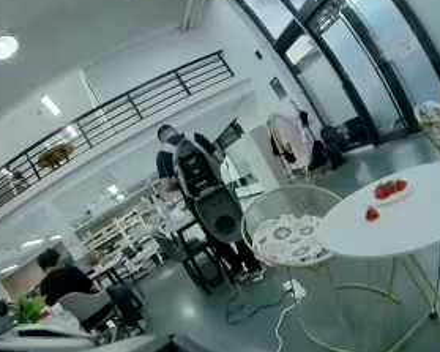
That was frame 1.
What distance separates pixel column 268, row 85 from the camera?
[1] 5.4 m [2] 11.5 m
1
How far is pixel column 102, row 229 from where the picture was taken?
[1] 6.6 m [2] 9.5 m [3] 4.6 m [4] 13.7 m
3
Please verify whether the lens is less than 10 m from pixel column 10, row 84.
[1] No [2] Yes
2
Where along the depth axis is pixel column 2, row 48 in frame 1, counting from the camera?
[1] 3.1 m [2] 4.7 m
1
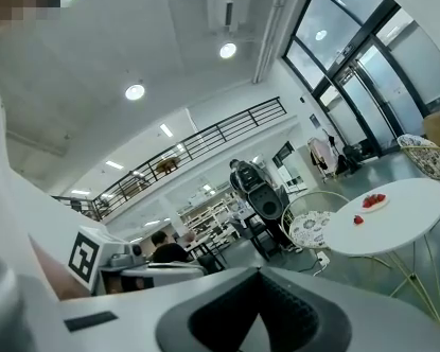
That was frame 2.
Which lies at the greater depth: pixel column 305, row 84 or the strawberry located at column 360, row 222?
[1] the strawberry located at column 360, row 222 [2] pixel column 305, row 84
2
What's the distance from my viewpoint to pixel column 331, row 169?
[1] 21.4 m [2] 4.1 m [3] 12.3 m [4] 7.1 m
2
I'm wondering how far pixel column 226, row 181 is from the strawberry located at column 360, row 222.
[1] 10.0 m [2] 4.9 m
2
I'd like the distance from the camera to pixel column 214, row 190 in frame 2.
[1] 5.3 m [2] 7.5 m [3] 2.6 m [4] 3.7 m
1
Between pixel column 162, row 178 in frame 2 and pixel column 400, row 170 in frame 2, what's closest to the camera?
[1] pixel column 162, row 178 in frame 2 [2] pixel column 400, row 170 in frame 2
2
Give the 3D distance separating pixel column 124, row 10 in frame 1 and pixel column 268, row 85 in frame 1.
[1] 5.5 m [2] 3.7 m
2
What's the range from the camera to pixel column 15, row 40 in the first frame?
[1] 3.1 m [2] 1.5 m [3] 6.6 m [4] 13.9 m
1
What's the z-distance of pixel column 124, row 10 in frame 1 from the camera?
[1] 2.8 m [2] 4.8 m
2
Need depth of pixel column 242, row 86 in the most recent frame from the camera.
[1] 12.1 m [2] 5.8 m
2
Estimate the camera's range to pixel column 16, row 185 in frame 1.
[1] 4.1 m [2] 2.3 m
1
